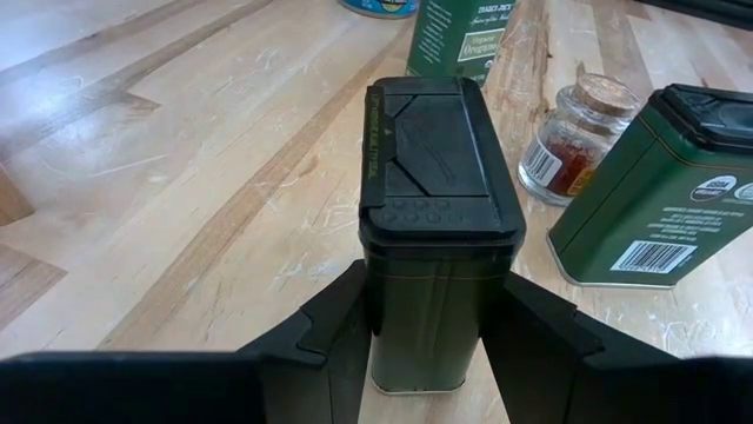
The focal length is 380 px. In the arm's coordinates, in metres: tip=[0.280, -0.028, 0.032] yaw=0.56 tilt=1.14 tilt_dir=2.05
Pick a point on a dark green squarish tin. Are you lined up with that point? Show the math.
Dark green squarish tin: at (438, 212)
Going straight down, the gripper lands at: (414, 282)
Offset right in the image ≈ -0.008 m, after correcting for the viewing angle (in raw pixels, the point is right of the landing spot)
Offset up in the image ≈ -0.014 m, after correcting for the viewing angle (in raw pixels, the point is above the landing spot)
Image right, in the arm's axes = (cos(yaw), sin(yaw)) = (cos(0.56), sin(0.56)) = (0.847, 0.531)
Image up, in the arm's axes = (-sin(yaw), cos(yaw)) = (-0.531, 0.847)
Move = offset right * image right + offset up * image up = -0.008 * (0.847, 0.531) + (-0.014) * (-0.531, 0.847) = (0.001, -0.016) m
Target = tip + move = (0.280, -0.028) + (0.001, -0.016) = (0.281, -0.044) m
Length of the move = sqrt(0.001^2 + (-0.016)^2) = 0.016 m
Lined up (within 0.02 m)? 0.016 < 0.02, so yes
